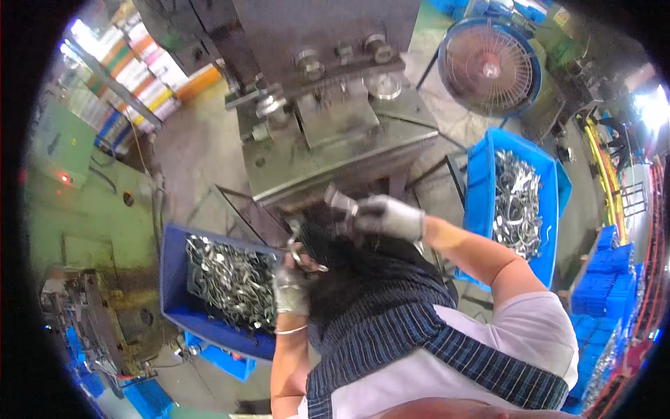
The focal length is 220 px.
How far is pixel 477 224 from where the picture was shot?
555 mm

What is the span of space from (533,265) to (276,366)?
32.38 inches

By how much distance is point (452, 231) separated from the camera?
32.1 centimetres

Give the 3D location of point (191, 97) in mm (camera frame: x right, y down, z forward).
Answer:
(-1251, -824, 1156)

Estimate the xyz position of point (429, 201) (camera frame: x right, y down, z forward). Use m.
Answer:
(0.455, -0.014, 1.217)

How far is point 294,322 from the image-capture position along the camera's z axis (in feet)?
1.008

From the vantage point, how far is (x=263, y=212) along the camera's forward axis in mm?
1234

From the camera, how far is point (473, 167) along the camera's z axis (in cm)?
64.5

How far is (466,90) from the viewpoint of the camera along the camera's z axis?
746mm

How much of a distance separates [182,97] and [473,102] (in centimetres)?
191.7

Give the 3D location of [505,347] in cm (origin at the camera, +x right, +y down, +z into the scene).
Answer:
(14.5, 13.6, 12.8)

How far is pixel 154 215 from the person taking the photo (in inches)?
39.92

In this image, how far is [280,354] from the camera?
0.975ft

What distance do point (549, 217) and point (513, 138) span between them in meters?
0.294

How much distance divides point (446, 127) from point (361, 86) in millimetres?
1066

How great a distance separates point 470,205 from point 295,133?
553 mm

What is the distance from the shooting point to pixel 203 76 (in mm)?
1207
